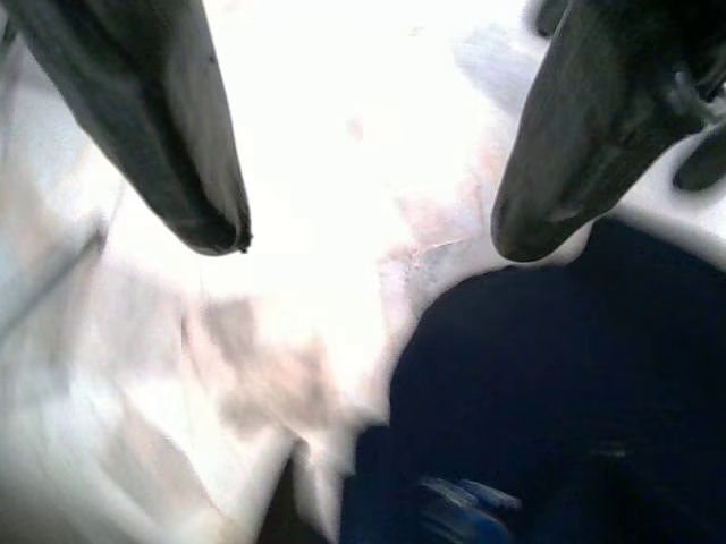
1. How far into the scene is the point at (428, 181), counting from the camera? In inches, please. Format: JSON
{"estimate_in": 27.9}
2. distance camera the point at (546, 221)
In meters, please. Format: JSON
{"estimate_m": 0.083}
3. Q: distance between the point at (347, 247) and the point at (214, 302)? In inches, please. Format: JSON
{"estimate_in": 11.6}
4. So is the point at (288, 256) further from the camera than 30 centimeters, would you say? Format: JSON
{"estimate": true}
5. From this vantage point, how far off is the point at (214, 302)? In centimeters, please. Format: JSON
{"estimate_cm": 87.3}
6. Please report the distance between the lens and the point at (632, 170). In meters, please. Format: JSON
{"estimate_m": 0.066}
